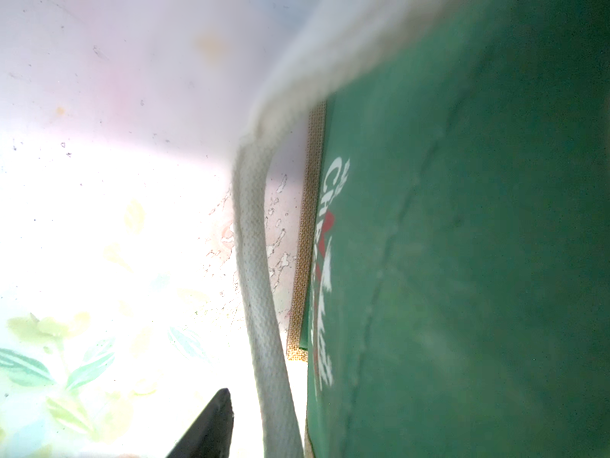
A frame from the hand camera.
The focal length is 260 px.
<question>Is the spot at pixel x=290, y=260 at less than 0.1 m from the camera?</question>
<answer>no</answer>
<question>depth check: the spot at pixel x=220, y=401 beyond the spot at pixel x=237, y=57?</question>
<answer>no</answer>
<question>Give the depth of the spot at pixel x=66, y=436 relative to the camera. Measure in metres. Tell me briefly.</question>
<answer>Maybe 0.213 m.</answer>
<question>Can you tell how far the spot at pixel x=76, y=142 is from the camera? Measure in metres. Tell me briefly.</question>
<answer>It's about 0.182 m away.</answer>
